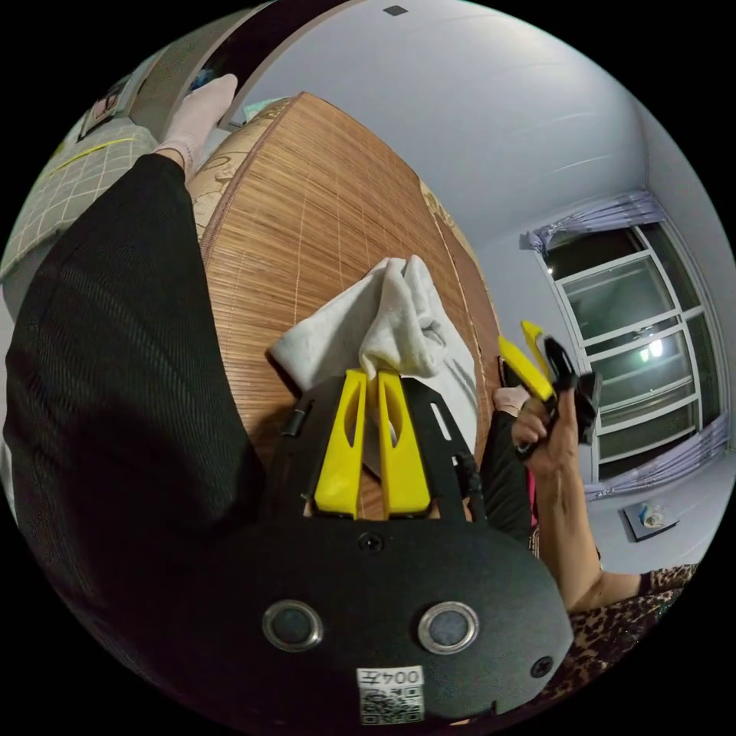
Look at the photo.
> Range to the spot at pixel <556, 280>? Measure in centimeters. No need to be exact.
About 165 cm
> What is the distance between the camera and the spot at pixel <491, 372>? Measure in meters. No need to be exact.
About 0.82 m
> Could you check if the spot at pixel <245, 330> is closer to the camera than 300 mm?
Yes
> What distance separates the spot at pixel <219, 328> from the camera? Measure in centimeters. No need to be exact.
About 16 cm
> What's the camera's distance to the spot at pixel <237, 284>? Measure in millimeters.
About 175 mm
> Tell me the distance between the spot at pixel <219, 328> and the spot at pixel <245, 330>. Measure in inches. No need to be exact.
About 1 in
